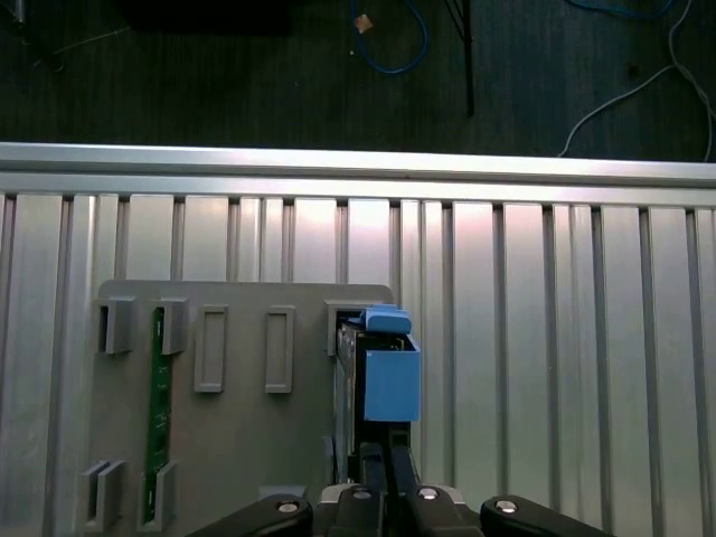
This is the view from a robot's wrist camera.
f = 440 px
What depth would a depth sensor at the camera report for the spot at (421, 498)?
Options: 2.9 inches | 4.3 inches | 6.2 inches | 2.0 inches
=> 4.3 inches
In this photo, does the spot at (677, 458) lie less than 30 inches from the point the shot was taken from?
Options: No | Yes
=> Yes
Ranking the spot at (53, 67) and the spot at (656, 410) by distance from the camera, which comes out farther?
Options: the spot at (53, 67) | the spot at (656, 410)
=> the spot at (53, 67)
